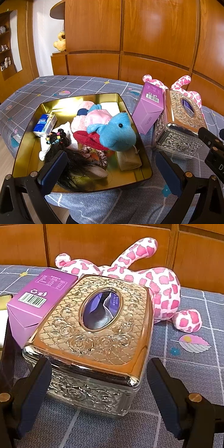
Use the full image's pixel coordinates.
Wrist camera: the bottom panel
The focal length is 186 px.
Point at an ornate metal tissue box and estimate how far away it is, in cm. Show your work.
Pixel: (100, 332)
Endpoints: (37, 327), (148, 356)
Size in pixels = sqrt((148 - 37)^2 + (356 - 327)^2) = 115 px
Real size ≈ 11.3 cm
Depth = focal length * real size / size in pixels = 186 * 11.3 / 115 = 18.3 cm
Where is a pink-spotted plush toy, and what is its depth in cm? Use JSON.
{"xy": [151, 284], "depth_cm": 26.8}
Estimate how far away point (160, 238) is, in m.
0.45
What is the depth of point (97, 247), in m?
0.51
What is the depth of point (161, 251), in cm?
46.7
